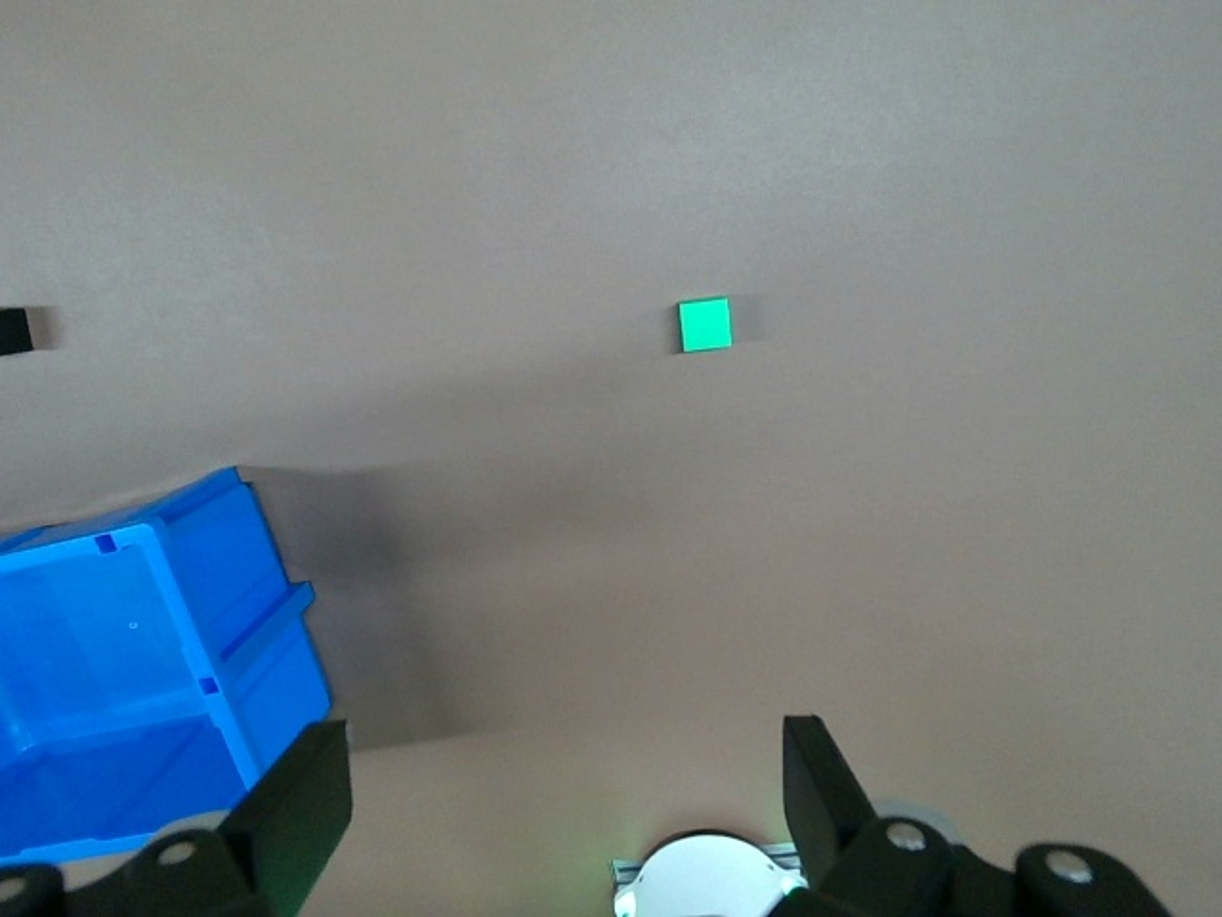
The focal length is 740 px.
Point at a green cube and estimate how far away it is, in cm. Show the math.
Pixel: (701, 316)
Endpoints: (680, 327), (729, 322)
Size in pixels = sqrt((729 - 680)^2 + (327 - 322)^2) = 49 px
Physical size: about 3.6 cm
Distance = focal length * physical size / size in pixels = 740 * 3.6 / 49 = 54.4 cm
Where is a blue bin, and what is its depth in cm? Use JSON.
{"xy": [163, 677], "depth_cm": 67.9}
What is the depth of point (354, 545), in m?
0.638
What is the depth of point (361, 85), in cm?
53.3
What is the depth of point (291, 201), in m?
0.559
